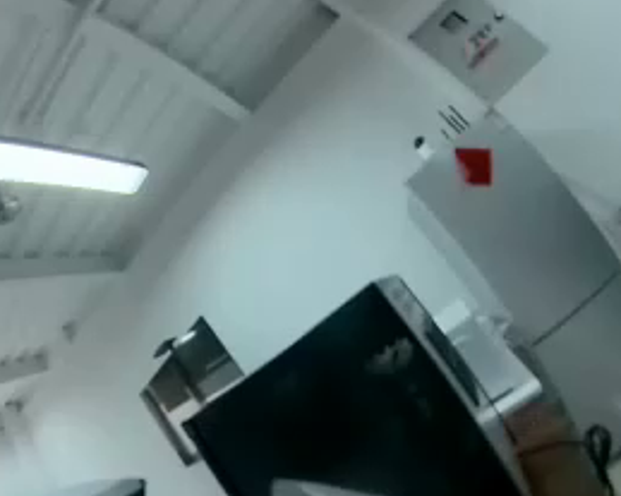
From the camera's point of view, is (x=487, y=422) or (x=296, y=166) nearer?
(x=487, y=422)

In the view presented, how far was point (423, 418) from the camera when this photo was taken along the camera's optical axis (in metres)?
0.404

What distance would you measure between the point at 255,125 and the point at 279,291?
1.165 metres

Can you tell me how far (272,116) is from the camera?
97.62 inches

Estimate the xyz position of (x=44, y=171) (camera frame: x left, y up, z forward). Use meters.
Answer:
(1.159, 0.398, 1.335)

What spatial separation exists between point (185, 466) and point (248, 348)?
1161 mm

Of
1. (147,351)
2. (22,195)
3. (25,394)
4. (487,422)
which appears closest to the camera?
(487,422)

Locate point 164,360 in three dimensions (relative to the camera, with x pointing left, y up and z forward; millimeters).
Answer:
(1125, -880, 2559)

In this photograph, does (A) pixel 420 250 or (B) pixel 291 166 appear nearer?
(A) pixel 420 250

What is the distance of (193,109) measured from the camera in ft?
7.464

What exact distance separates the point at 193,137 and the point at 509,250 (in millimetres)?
2055

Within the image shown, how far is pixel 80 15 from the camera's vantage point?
1.185 m

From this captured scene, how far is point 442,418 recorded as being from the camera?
1.307 feet

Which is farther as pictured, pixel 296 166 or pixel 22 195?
pixel 296 166

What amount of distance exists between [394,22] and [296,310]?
6.020ft

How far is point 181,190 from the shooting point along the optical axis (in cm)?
272.5

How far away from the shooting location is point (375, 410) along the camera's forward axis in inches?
16.52

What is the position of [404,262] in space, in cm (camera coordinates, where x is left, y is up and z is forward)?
(-53.3, -7.5, 212.7)

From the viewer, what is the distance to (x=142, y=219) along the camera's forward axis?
2.776 m

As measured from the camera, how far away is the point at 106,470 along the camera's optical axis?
271.8 cm

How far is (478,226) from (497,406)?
0.774 meters

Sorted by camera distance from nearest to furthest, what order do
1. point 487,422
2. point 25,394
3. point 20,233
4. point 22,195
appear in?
point 487,422 < point 22,195 < point 20,233 < point 25,394

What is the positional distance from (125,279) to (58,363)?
4.782 feet
